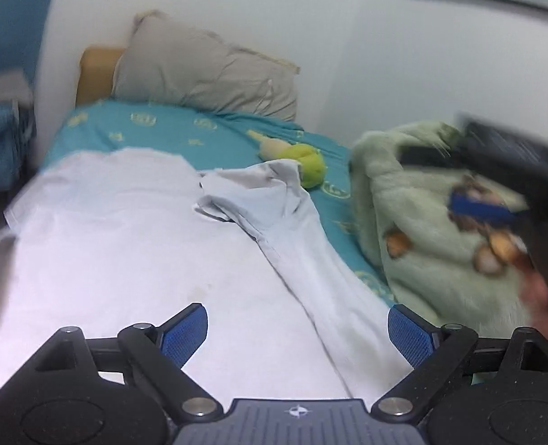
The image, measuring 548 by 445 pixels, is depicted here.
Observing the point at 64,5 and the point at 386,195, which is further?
the point at 64,5

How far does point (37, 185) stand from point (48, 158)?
117 millimetres

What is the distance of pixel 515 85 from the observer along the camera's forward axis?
28.90 inches

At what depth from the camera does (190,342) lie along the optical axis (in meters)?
0.121

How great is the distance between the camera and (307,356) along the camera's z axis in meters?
0.301

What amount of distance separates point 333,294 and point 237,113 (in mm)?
845

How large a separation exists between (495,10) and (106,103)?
1.253 metres

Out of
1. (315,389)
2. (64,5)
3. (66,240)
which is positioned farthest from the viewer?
(64,5)

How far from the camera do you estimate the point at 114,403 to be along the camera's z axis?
56mm

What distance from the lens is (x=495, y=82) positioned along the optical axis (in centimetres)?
79.4

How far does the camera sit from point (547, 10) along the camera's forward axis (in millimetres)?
581

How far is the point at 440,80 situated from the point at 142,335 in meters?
1.181

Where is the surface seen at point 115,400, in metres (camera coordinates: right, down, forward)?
(-0.034, 0.037, 0.057)

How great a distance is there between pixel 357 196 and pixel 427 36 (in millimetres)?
865

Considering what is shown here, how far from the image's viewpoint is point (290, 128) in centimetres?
118.5

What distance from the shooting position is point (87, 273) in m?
0.297

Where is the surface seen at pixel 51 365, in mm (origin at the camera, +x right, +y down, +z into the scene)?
(-64, 40, 73)

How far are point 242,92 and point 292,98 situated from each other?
22.8 cm

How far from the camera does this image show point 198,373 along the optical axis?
0.811 ft

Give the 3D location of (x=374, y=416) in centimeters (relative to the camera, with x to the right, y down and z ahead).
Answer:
(1.9, 3.8, 5.6)

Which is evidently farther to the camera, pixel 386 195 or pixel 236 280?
pixel 386 195

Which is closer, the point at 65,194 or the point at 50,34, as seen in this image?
the point at 65,194

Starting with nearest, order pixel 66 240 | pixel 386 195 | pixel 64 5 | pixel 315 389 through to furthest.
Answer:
1. pixel 315 389
2. pixel 66 240
3. pixel 386 195
4. pixel 64 5
